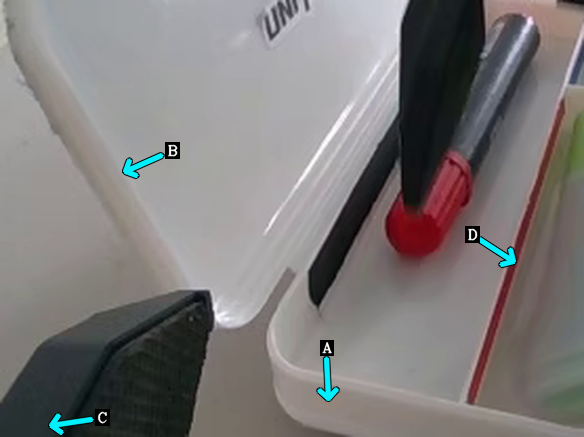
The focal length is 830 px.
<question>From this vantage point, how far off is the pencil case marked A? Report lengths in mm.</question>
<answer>171</answer>
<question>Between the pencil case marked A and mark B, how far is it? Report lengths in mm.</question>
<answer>60</answer>
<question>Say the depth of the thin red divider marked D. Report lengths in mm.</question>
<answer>203</answer>
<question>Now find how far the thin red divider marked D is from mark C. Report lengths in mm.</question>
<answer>153</answer>
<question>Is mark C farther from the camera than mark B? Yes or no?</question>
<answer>no</answer>
